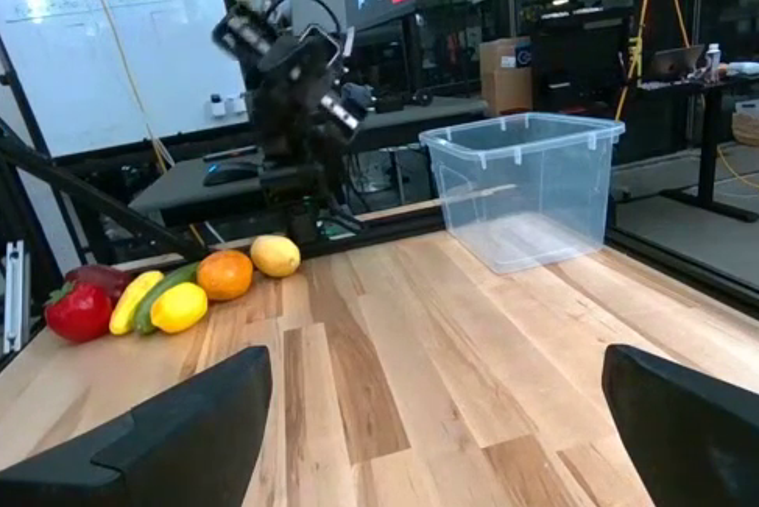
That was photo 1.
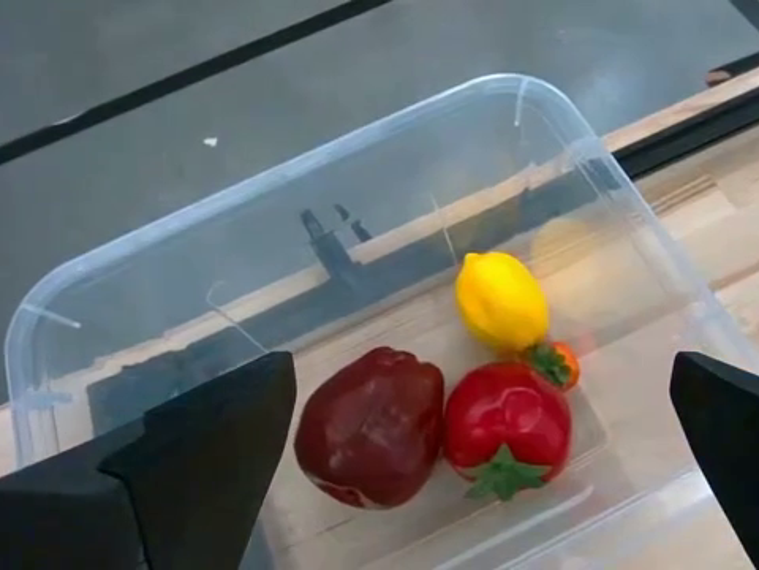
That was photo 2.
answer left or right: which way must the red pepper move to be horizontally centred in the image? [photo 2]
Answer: Left.
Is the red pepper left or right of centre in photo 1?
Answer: Left.
